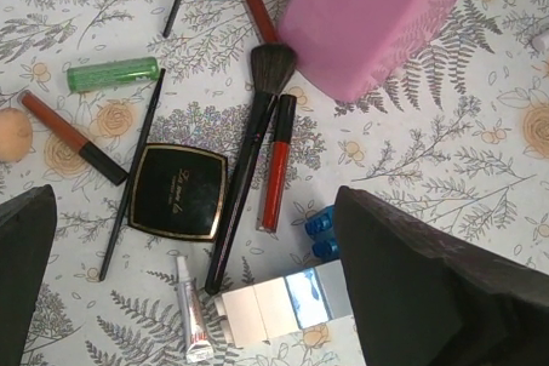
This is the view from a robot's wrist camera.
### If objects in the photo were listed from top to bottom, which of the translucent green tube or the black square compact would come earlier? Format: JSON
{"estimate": "the translucent green tube"}

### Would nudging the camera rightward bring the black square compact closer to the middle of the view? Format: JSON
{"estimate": "no"}

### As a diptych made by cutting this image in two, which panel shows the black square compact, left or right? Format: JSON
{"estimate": "left"}

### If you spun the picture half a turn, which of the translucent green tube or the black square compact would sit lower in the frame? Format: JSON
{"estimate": "the translucent green tube"}

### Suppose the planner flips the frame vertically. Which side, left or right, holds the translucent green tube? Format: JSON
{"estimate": "left"}

